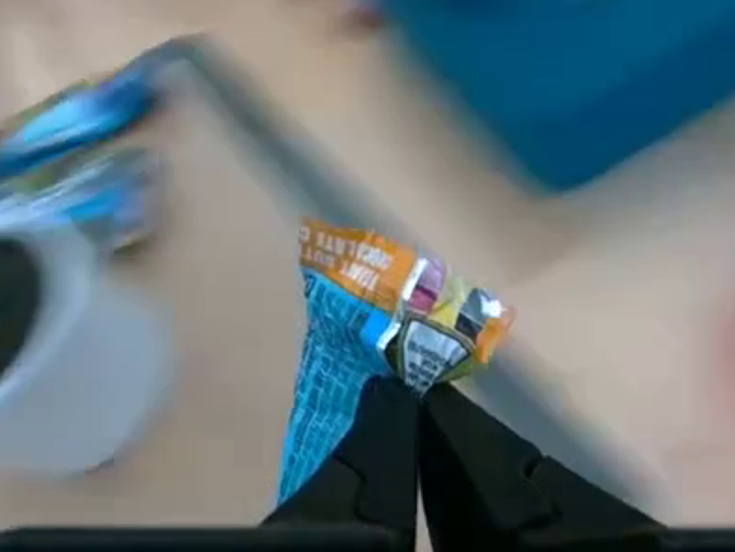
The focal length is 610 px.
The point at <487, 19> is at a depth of 36.3cm.
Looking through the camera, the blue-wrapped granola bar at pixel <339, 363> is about 11.2cm away.
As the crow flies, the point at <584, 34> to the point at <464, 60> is 6.6cm.
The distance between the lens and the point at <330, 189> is 32.8cm.
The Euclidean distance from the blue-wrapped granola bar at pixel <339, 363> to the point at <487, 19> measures 31.1cm.
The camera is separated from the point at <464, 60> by 35.2cm.
